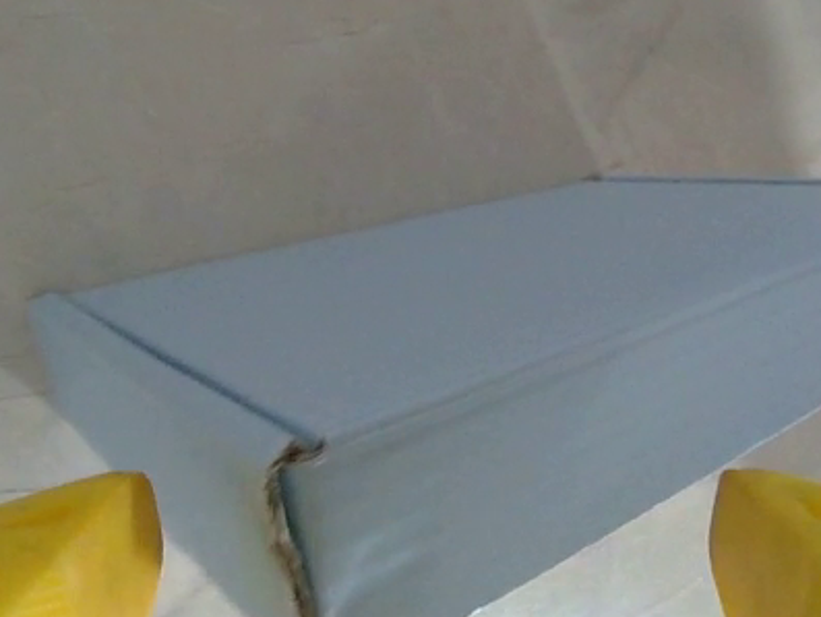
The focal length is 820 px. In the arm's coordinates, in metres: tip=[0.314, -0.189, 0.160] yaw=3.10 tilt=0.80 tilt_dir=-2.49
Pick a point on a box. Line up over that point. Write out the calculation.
Box: at (381, 423)
Where the gripper would land: (401, 501)
Error right in the picture: about -0.002 m
Error up in the picture: about 0.010 m
Picture right, in the arm's axes = (cos(yaw), sin(yaw)) = (cos(3.10), sin(3.10)) = (-0.999, 0.042)
Picture up, in the arm's axes = (-sin(yaw), cos(yaw)) = (-0.042, -0.999)
Move = error right * picture right + error up * picture up = -0.002 * (-0.999, 0.042) + 0.010 * (-0.042, -0.999) = (0.002, -0.010) m
New position = tip + move = (0.314, -0.189) + (0.002, -0.010) = (0.316, -0.199) m
Length of the move = sqrt(0.002^2 + (-0.010)^2) = 0.010 m
Lined up to begin with (within 0.02 m)? 0.010 < 0.02, so yes
